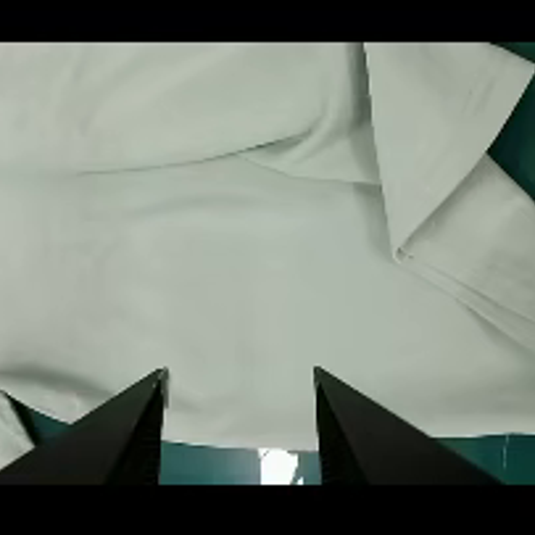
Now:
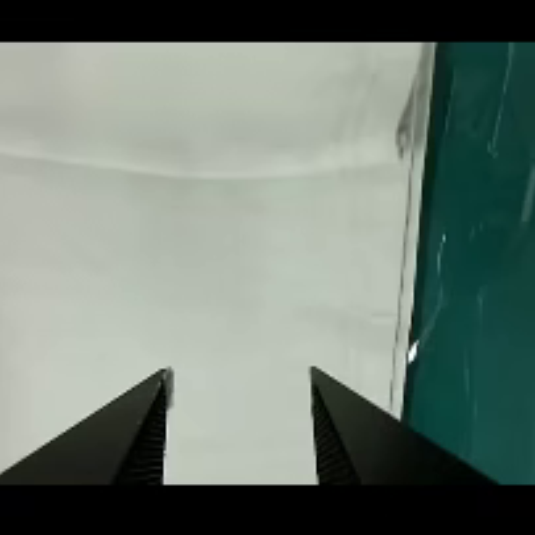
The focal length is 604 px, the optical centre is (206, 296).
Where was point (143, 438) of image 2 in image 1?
on the gripper
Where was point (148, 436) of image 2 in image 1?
on the gripper
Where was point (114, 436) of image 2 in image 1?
on the gripper
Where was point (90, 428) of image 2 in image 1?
on the gripper
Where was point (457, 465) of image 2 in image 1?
on the gripper
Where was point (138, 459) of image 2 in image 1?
on the gripper
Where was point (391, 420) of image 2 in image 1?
on the gripper
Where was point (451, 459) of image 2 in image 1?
on the gripper
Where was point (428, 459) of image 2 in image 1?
on the gripper
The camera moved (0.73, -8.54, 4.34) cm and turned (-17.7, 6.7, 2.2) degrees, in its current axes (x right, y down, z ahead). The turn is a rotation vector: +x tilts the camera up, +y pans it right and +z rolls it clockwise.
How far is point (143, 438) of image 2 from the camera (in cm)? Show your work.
Match in image 1: it moves with the camera, so can't triangulate
Depth ≈ 13.6 cm
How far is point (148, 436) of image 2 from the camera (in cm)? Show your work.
Match in image 1: it moves with the camera, so can't triangulate
Depth ≈ 14.1 cm
